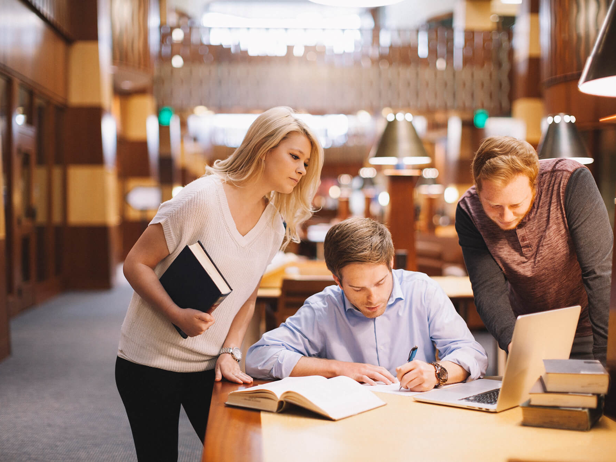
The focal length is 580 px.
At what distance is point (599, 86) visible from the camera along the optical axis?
1568 mm

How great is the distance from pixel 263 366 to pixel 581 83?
1208mm

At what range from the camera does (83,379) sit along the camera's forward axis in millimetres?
4431

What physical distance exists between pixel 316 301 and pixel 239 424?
67cm

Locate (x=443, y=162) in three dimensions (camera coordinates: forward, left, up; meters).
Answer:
(15.05, -3.54, 1.80)

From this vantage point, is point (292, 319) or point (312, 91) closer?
point (292, 319)

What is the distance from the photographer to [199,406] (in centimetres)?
184

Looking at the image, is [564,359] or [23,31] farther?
[23,31]

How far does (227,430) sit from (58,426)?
257 centimetres

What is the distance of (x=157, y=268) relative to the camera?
1713 millimetres

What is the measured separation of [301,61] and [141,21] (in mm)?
2827

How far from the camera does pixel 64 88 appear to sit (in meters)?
8.89

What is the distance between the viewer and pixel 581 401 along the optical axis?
4.40ft

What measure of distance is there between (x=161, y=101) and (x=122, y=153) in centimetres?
215

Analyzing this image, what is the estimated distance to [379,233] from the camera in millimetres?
1802

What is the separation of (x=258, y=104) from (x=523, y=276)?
9.23 meters

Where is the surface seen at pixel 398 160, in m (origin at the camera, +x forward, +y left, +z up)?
(4.31, -0.68, 0.53)

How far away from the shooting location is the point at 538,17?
9664 millimetres

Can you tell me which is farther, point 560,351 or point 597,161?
point 597,161

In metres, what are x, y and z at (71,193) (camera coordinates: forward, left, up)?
(9.12, 3.69, 0.59)

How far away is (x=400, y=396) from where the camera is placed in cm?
160

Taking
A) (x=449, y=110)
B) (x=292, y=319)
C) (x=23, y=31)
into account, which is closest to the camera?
(x=292, y=319)

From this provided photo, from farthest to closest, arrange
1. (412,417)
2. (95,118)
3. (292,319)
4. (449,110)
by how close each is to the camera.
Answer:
(449,110) → (95,118) → (292,319) → (412,417)
